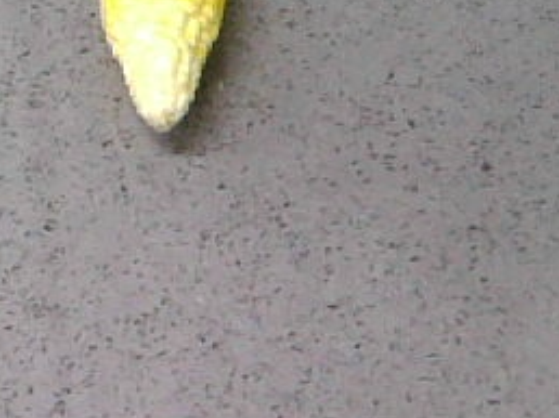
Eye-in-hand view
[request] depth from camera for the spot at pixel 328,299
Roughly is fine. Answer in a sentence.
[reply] I'd estimate 31 cm.
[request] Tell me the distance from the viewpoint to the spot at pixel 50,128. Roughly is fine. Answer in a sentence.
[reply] I'd say 34 cm.
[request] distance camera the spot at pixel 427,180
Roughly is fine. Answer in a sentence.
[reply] The camera is 34 cm from the spot at pixel 427,180.
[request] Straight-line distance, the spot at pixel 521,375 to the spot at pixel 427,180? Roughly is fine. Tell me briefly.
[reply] 7 cm
